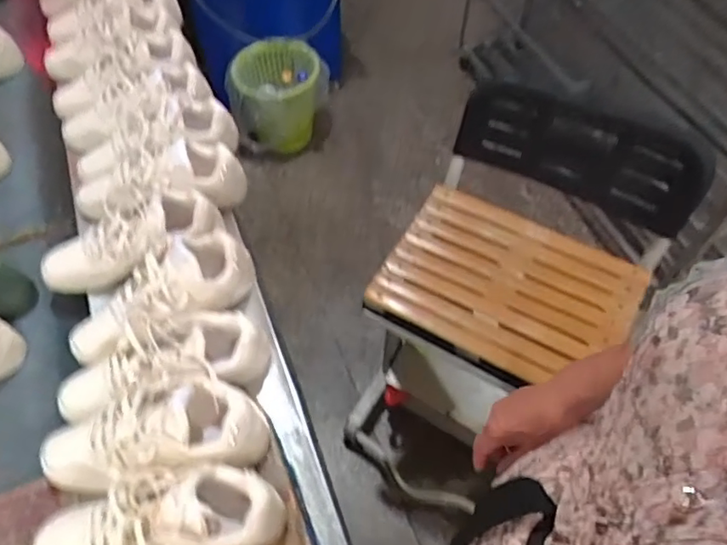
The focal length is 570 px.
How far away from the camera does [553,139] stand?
1035mm

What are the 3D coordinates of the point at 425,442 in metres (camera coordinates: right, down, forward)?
(0.160, 0.450, 1.514)

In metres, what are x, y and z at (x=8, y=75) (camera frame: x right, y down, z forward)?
(-0.794, -0.441, 1.218)

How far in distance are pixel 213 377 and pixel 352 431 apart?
0.893 m

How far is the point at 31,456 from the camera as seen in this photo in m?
0.707

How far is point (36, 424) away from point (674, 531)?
2.547 ft

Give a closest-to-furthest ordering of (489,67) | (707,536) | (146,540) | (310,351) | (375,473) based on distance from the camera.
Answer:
(707,536)
(146,540)
(375,473)
(310,351)
(489,67)

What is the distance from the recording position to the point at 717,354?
23.8cm

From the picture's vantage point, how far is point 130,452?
0.589 meters

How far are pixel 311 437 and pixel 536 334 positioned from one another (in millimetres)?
426

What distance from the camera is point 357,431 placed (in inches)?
56.88

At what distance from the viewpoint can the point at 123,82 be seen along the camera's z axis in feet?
3.271

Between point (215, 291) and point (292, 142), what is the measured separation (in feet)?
5.685

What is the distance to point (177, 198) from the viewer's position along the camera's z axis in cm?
85.5

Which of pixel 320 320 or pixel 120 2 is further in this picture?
pixel 320 320

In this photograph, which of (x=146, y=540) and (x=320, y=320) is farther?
(x=320, y=320)

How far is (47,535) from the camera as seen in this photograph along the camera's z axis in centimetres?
58.8

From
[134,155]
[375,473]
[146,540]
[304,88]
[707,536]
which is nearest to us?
[707,536]

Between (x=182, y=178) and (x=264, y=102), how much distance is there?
1407mm

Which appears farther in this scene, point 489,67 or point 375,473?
point 489,67

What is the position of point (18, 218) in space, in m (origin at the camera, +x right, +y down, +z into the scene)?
(-0.620, -0.098, 0.974)

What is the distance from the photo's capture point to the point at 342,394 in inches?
63.46

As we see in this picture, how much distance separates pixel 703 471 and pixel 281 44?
2317 millimetres
